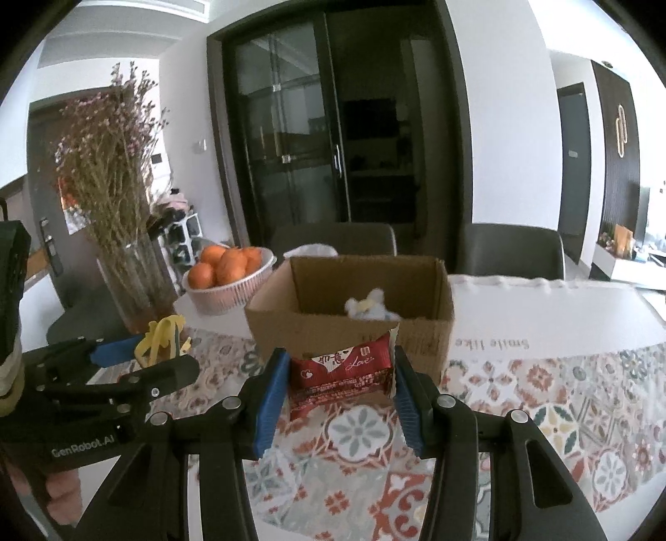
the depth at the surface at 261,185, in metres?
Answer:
about 1.615 m
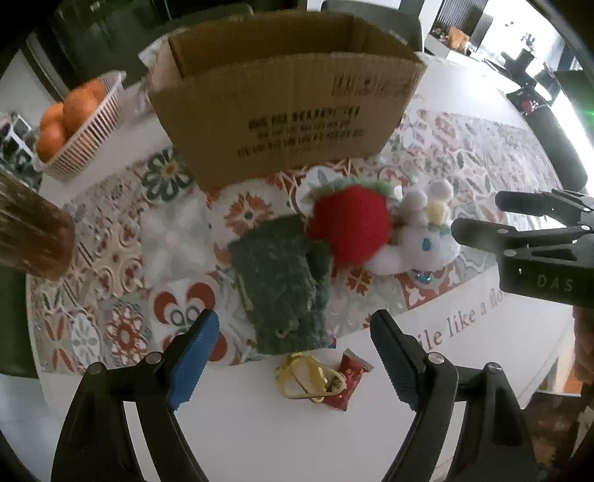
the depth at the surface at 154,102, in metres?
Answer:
about 0.110 m
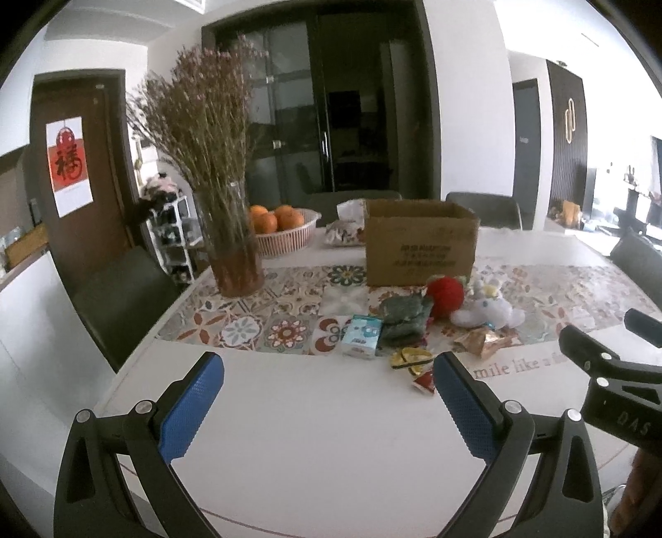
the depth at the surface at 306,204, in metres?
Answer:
about 0.894 m
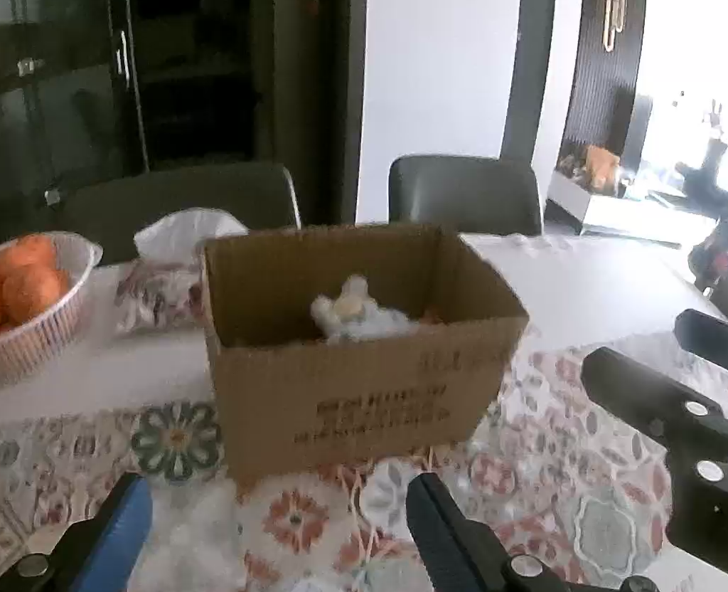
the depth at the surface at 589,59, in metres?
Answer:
about 2.307 m
